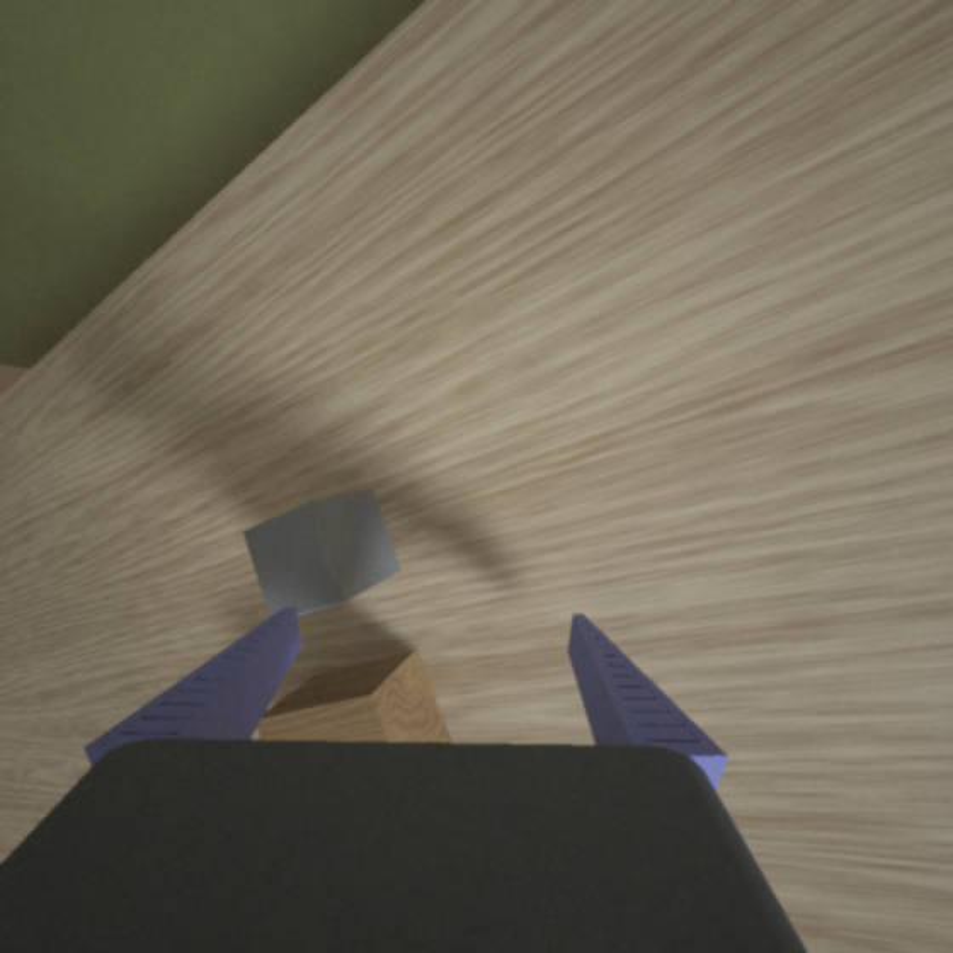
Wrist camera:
(1) The block at 322,552: how far in front of the fingers, along the direction the hand points? Roughly is fine. Tell me briefly.
Solution: Around 17 millimetres to go.
(2) what move, relative to the hand itself, reaches the block at 361,705
Roughly is fine. Tell me briefly.
Solution: It needs 31 millimetres to the left, 39 millimetres down and 3 millimetres forward.
(3) How far forward, along the gripper's axis, is the point at 419,106 from the tips of the jaws? Roughly is fine. Tell me briefly.
Solution: Something like 93 millimetres.
(4) How much left-right adjustment before the fingers are lined up with the block at 322,552? Roughly is fine. Tell me briefly.
Solution: It comes to 44 millimetres to the left.
(5) How far in the gripper's pointing direction does the point at 684,502 lie beyond the fingertips? Roughly is fine. Tell me briefly.
Solution: That'd be 13 millimetres.
(6) In image terms, is the point at 758,290 left of the end effector? Reply YES or NO.
Solution: NO
(7) Would lining up on the point at 684,502 mean heading right? Reply YES or NO.
Solution: YES
